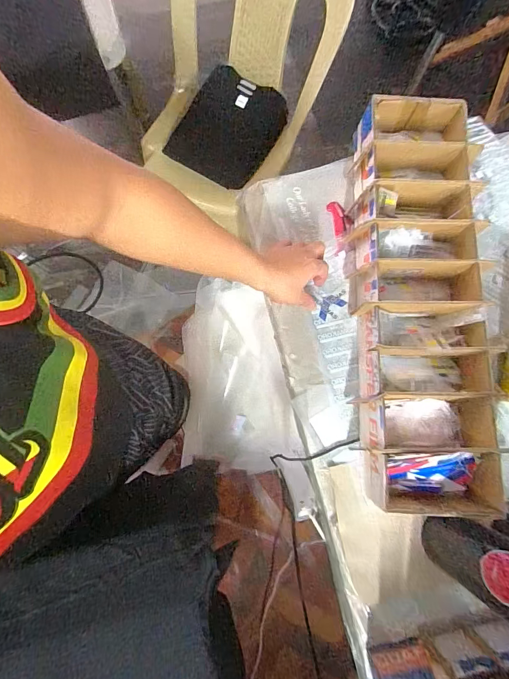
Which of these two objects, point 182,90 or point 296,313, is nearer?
point 296,313

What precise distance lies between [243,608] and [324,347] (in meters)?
0.997

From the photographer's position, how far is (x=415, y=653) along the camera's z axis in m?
0.469

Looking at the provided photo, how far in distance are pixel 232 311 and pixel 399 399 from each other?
0.606m

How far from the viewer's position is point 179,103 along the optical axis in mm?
1016

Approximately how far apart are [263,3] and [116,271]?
95.2 cm

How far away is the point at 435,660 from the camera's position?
0.448 metres

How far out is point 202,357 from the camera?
105.3cm

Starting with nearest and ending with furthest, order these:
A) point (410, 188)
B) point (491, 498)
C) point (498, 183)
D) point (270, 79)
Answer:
point (491, 498)
point (410, 188)
point (498, 183)
point (270, 79)

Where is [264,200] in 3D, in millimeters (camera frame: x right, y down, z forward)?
(16, -240, 605)

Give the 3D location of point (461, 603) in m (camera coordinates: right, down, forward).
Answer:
(0.286, 0.363, 0.504)

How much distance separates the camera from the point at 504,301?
0.594 metres

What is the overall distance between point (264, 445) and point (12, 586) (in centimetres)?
67.8

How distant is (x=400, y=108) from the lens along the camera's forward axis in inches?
23.03

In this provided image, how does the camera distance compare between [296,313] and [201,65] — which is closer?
[296,313]

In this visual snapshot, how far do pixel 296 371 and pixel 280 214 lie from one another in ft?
0.884

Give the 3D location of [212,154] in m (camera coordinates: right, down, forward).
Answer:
(-0.131, -0.578, 1.087)

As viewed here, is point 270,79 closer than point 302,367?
No

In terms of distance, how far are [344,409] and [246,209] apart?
368mm

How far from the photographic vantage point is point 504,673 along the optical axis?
42.0 cm

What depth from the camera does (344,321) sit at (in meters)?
0.577

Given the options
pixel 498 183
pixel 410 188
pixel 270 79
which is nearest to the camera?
pixel 410 188

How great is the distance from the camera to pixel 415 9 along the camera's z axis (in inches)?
64.70
